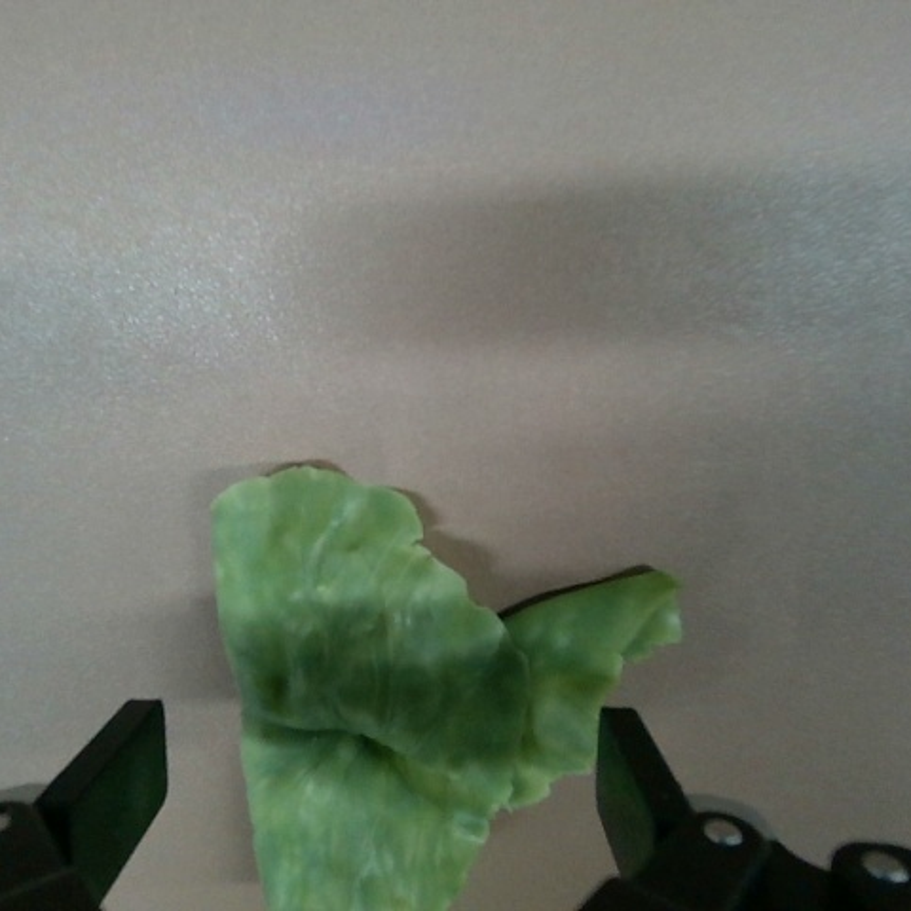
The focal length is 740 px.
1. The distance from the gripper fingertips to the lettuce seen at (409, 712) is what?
0.9 centimeters.
